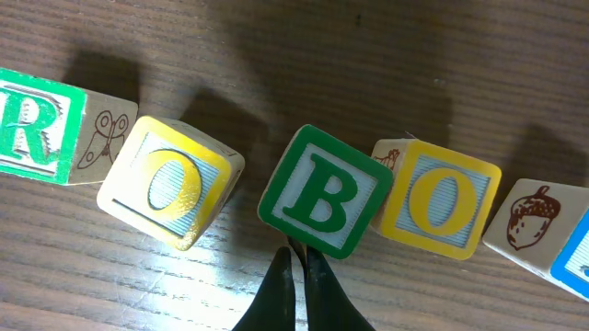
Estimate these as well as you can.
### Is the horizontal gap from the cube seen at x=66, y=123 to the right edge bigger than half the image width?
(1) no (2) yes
2

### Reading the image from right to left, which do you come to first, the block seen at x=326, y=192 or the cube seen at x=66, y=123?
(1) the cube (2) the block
2

